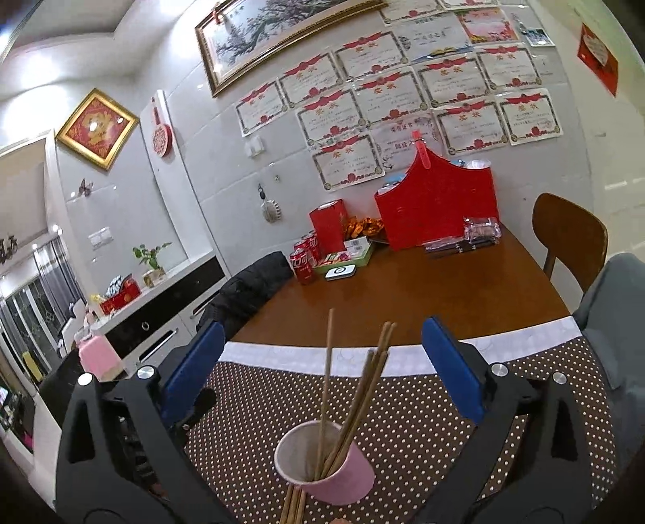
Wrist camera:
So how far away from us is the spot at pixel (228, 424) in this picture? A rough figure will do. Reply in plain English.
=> Looks like 35 centimeters.
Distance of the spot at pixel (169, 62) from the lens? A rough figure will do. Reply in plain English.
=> 103 centimeters or so.
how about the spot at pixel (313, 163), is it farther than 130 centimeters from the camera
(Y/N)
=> N.
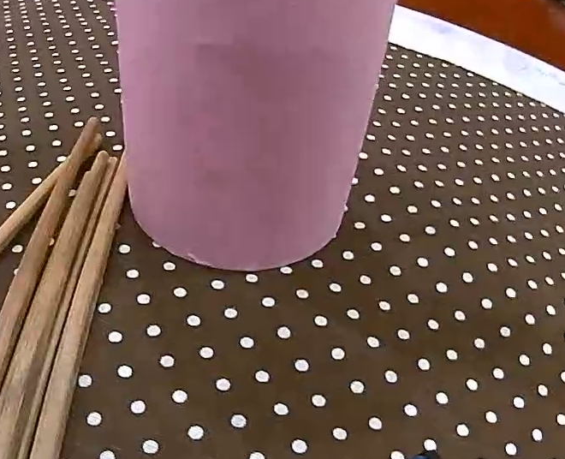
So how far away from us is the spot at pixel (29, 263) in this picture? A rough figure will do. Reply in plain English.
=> Looks like 16 centimeters.
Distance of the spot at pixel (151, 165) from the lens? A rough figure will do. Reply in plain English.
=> 16 centimeters or so.
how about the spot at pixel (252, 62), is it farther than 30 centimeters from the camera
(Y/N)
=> N.
